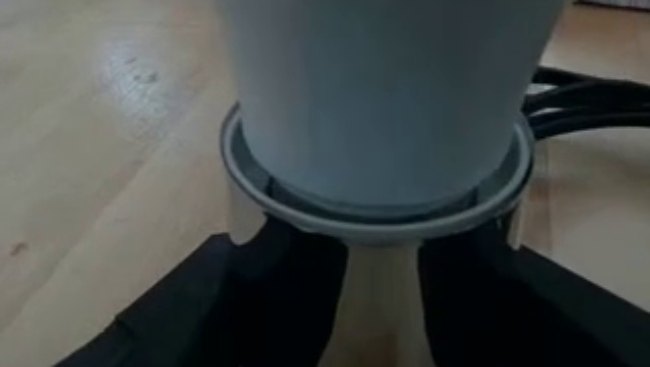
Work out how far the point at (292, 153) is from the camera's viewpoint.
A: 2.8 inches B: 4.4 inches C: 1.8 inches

A: 2.8 inches

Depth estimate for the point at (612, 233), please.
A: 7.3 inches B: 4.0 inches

A: 7.3 inches

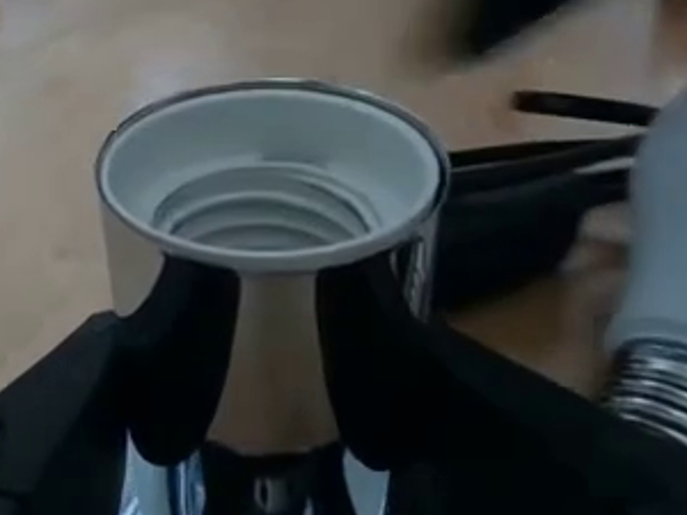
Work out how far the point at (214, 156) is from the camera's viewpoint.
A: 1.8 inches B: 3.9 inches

B: 3.9 inches

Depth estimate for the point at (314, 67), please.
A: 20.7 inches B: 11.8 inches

B: 11.8 inches

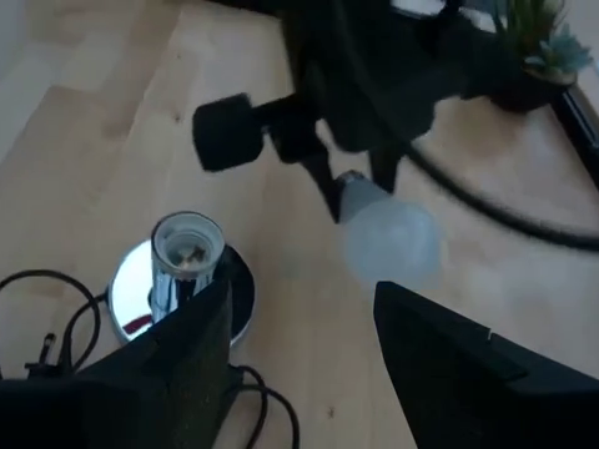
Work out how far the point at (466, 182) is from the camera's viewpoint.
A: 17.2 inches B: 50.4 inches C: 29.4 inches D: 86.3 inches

A: 17.2 inches

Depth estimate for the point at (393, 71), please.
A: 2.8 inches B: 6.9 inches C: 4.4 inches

B: 6.9 inches

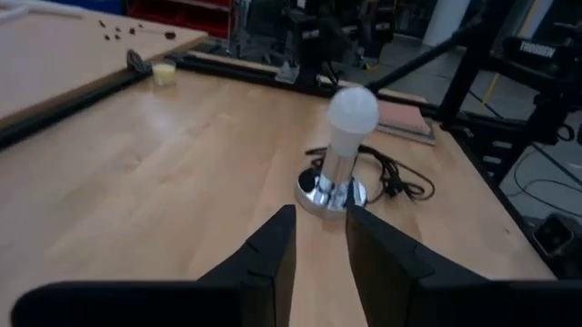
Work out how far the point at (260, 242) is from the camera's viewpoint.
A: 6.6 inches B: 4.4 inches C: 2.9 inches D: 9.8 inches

C: 2.9 inches

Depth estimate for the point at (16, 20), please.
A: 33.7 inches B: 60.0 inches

A: 33.7 inches

